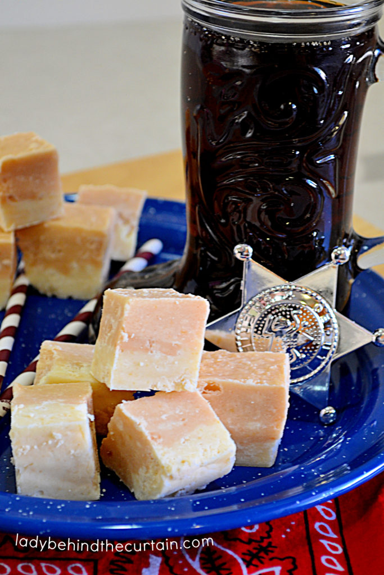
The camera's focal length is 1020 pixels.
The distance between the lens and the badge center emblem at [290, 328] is 0.373 metres.
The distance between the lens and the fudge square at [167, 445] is 0.318 metres.
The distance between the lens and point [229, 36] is 0.340 metres.
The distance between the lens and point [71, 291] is 0.464 metres.
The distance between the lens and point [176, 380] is 0.335 metres.
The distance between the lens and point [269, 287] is 0.368 metres.
